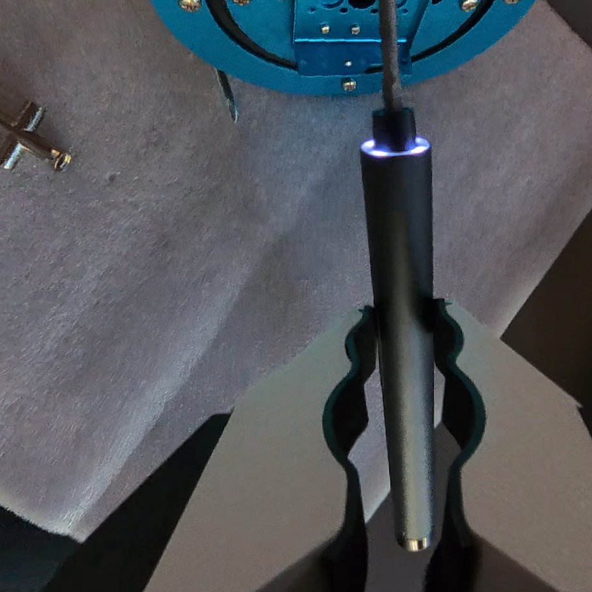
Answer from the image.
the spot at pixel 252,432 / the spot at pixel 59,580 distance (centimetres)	3.4
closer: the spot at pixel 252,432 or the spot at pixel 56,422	spot at pixel 252,432
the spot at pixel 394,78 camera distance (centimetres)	12.3
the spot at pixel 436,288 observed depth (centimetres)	23.0
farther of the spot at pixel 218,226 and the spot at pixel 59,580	spot at pixel 218,226
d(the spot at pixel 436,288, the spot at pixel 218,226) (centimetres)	9.7
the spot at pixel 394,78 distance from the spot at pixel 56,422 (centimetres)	19.1
